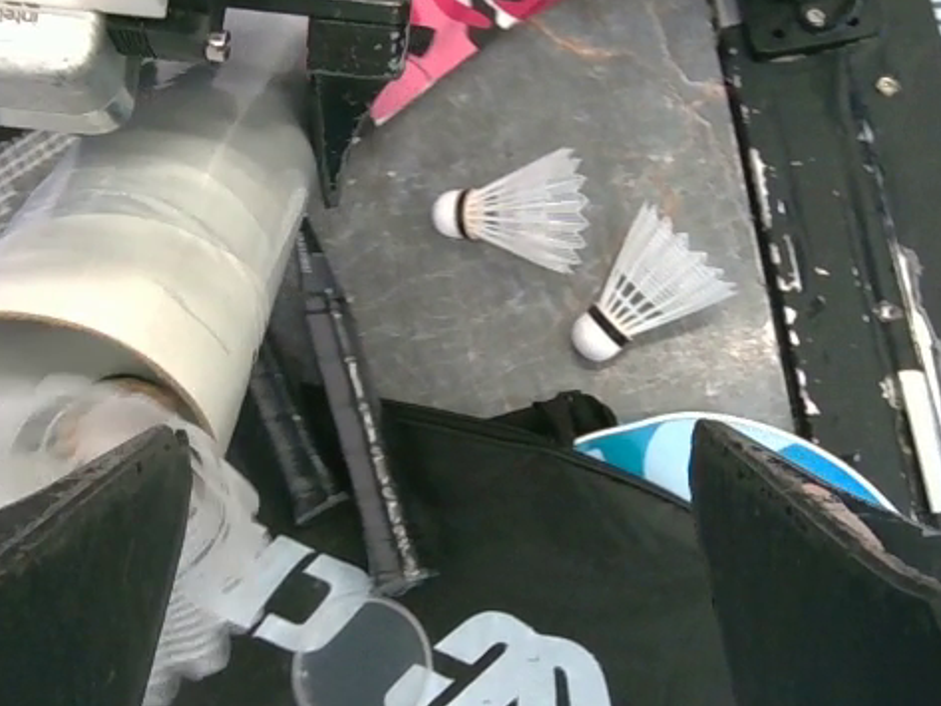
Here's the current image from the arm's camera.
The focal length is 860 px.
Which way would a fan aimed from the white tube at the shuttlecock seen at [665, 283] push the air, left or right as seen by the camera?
right
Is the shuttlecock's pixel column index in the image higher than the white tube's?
yes
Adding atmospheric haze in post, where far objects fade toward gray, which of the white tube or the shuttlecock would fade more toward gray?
the shuttlecock
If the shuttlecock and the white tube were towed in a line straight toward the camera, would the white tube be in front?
yes
